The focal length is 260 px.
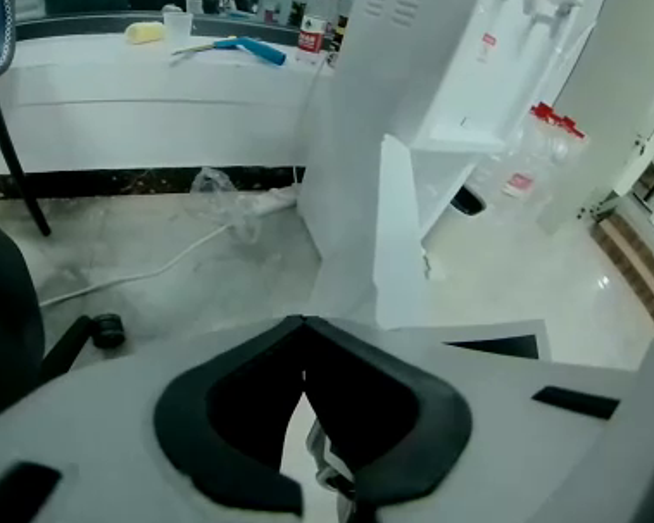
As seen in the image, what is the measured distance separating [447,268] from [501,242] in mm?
388

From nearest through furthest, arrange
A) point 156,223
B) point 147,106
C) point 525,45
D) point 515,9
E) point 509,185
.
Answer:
point 515,9 < point 525,45 < point 147,106 < point 156,223 < point 509,185

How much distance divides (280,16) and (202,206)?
874 mm

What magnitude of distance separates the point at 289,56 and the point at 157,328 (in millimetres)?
721

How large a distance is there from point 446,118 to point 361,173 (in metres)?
0.175

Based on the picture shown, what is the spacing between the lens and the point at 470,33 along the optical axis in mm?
211

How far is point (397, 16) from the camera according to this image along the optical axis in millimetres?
269

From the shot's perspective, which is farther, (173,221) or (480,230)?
(480,230)

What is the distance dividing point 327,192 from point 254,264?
0.245 m

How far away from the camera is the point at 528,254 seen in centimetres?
100.9

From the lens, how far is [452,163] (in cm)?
54.9

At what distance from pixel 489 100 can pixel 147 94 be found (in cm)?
68.8

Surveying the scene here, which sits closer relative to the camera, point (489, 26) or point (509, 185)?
point (489, 26)

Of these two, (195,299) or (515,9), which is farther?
(195,299)

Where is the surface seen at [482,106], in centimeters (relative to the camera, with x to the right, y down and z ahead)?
(28.2, -25.1, 36.8)

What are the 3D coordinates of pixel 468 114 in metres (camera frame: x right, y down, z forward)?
(0.252, -0.235, 0.373)

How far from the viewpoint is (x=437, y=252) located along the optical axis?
801mm

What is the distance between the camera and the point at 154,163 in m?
0.543

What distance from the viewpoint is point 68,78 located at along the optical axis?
289 millimetres

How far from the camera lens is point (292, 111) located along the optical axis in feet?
1.862

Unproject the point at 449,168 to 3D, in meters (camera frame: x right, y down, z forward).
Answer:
(0.295, -0.206, 0.562)

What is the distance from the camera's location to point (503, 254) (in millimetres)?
946

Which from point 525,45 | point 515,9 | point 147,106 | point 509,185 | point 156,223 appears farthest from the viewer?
point 509,185
